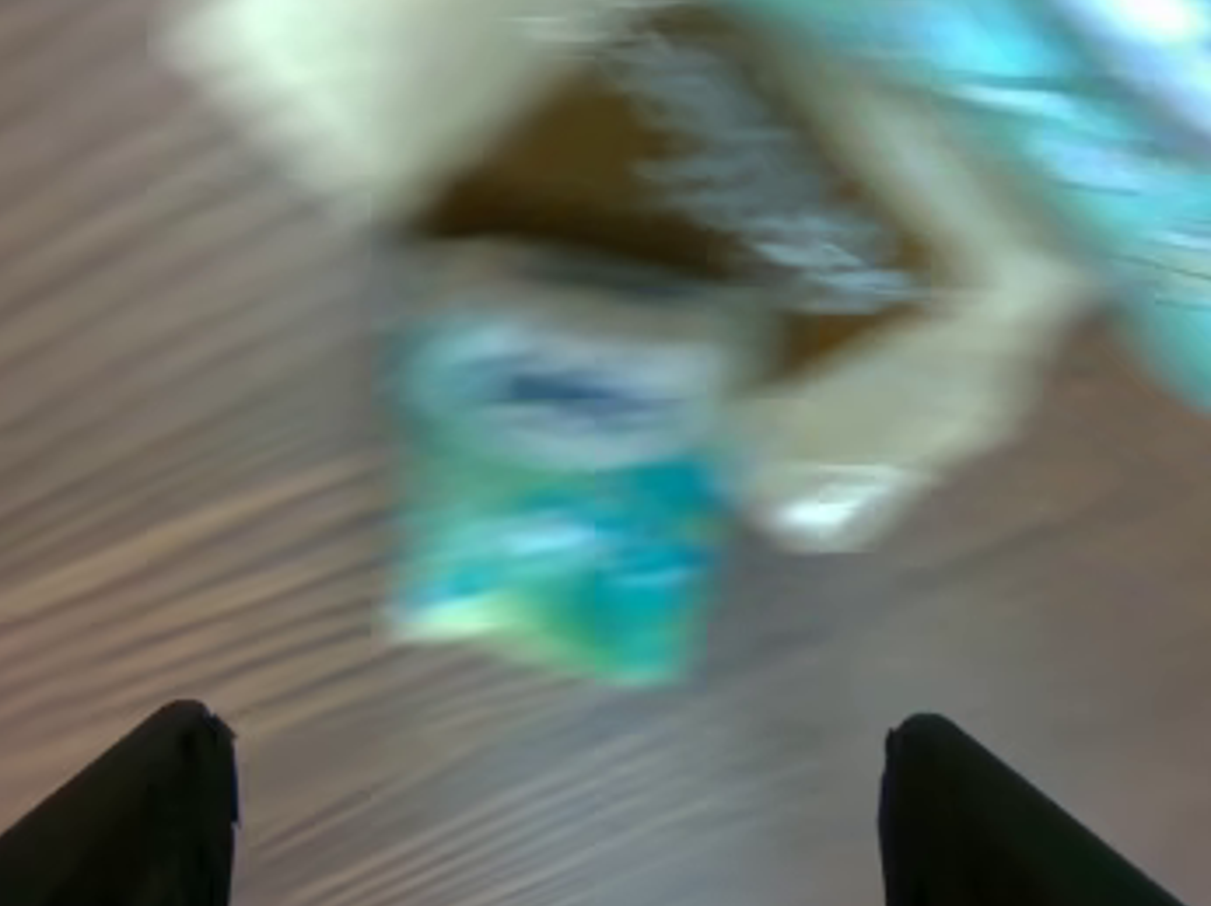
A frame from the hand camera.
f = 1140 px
- Does the teal packet at 575,358 fit in 3 inches of space side to side? (Y/N)
- Y
- How far away from the viewer does the teal packet at 575,358 sit?
- 6.7 inches, roughly.
